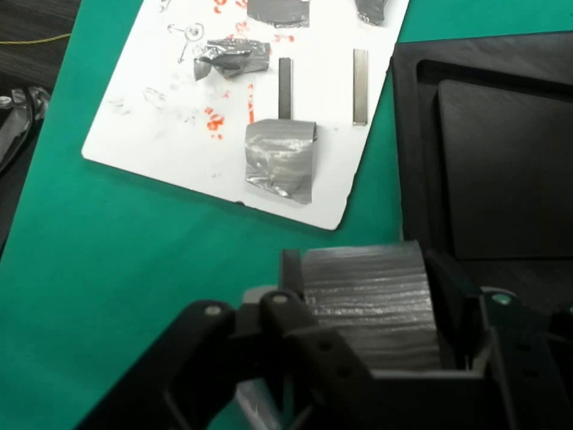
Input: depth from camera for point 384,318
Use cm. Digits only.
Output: 14.4
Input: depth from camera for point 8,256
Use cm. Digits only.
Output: 33.0
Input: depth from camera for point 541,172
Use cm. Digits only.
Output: 27.2
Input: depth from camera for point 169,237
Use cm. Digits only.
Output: 31.8
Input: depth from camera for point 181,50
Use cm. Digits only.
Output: 34.0
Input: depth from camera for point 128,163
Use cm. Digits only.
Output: 32.9
